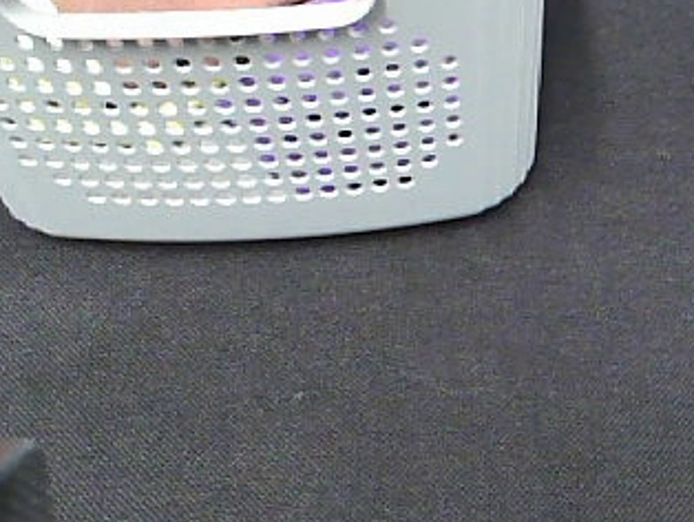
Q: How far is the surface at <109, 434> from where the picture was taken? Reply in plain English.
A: The image puts the surface at <109, 434> at a depth of 16.2 inches.
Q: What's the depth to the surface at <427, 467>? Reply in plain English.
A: The surface at <427, 467> lies at roughly 15.1 inches from the camera.
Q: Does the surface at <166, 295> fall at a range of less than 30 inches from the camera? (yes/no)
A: Yes
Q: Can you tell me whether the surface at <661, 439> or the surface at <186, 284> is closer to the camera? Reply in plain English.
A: Of the surface at <186, 284> and the surface at <661, 439>, the one nearer the lens is the surface at <661, 439>.
